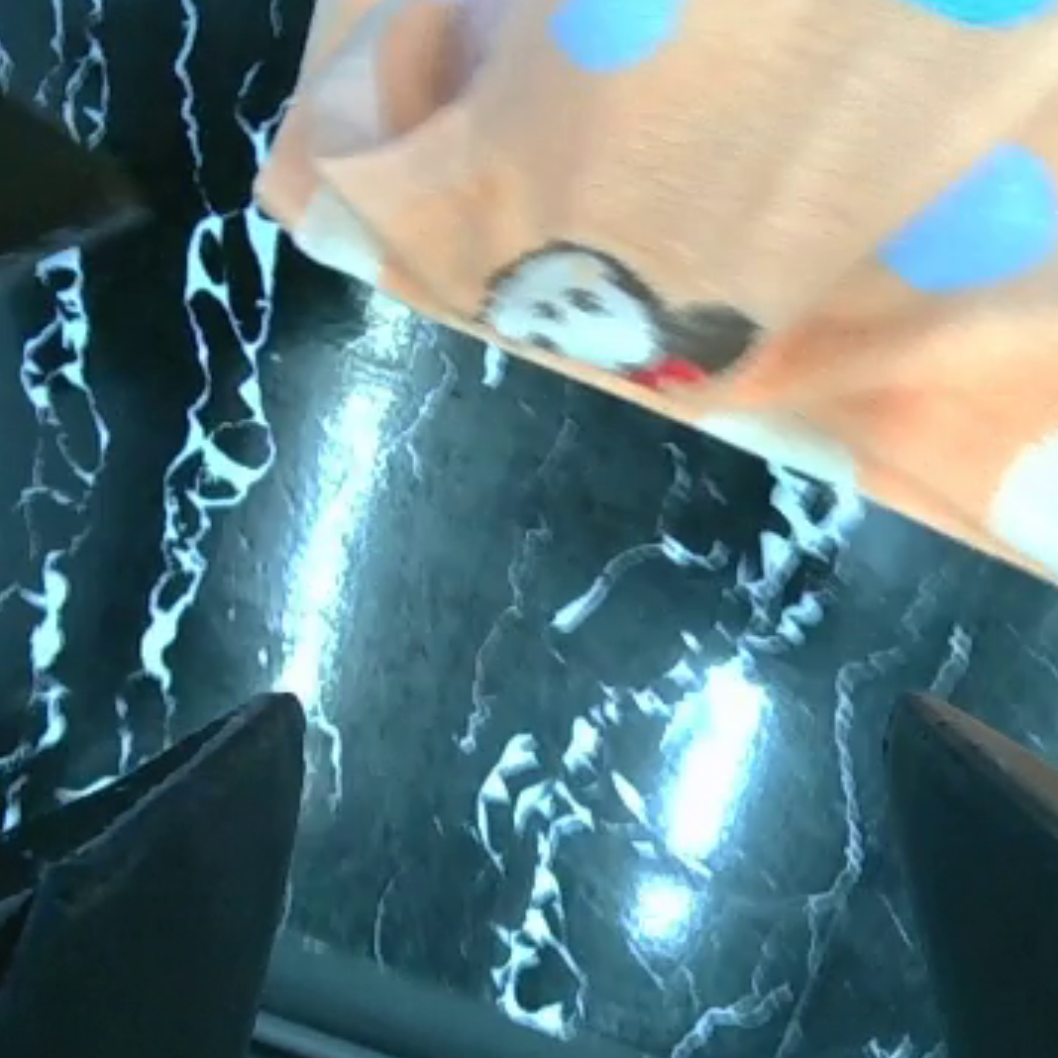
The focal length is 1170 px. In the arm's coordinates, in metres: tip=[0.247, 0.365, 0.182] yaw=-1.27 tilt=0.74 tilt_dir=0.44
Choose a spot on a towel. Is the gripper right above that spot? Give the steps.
Towel: at (792, 147)
Going straight down, the gripper lands at: (677, 557)
Gap right in the image ≈ 0.028 m
Gap up in the image ≈ 0.095 m
Image right, in the arm's axes = (cos(yaw), sin(yaw)) = (cos(-1.27), sin(-1.27)) = (0.296, -0.955)
Image up, in the arm's axes = (-sin(yaw), cos(yaw)) = (0.955, 0.296)
Move = gap right * image right + gap up * image up = 0.028 * (0.296, -0.955) + 0.095 * (0.955, 0.296) = (0.099, 0.001) m
New position = tip + move = (0.247, 0.365) + (0.099, 0.001) = (0.346, 0.366) m
Distance to move = sqrt(0.099^2 + 0.001^2) = 0.099 m
Lined up (within 0.02 m)? 0.099 >= 0.02, so no
